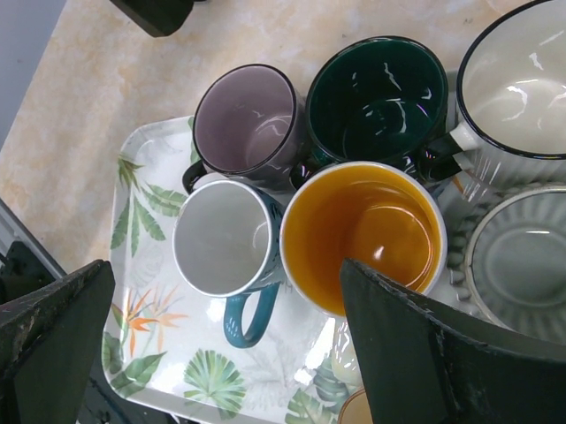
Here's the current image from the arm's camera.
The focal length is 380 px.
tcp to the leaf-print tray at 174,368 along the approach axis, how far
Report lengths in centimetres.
5 cm

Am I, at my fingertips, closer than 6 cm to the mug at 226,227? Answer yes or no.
no

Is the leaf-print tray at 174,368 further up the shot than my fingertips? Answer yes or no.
no

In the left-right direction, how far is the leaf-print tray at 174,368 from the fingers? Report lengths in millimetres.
60 mm to the left

